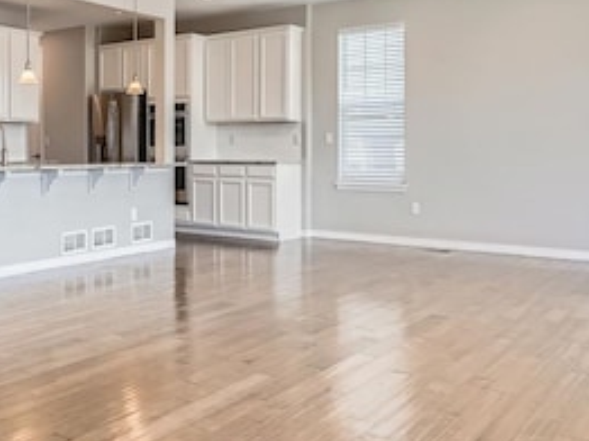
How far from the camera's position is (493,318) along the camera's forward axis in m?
4.83

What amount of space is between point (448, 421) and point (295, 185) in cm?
569

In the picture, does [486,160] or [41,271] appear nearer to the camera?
[41,271]

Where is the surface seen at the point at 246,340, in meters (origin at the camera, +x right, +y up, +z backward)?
(-0.29, -0.65, -4.06)

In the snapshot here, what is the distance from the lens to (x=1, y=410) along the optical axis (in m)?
2.85

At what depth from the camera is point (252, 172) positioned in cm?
827

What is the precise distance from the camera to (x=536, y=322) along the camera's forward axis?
187 inches

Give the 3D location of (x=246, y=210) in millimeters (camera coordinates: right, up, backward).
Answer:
(-594, 137, -8338)

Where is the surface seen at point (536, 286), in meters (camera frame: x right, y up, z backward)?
(1.78, -0.47, -5.91)

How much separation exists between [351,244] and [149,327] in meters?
4.23

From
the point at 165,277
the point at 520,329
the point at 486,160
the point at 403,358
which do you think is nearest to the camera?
the point at 403,358

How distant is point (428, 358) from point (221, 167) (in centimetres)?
504

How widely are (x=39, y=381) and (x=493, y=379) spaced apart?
209 cm

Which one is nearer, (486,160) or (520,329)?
(520,329)

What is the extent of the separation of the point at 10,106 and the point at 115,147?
1.41m

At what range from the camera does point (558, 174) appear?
7.36 meters

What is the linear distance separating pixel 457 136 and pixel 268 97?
2.20 m

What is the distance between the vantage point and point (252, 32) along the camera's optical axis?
8564mm

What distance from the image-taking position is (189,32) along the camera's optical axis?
31.2ft

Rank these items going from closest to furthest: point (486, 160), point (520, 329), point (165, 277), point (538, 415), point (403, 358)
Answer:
point (538, 415)
point (403, 358)
point (520, 329)
point (165, 277)
point (486, 160)

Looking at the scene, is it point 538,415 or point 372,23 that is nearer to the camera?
point 538,415

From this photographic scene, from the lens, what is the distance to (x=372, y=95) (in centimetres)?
829

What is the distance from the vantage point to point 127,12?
22.6 ft
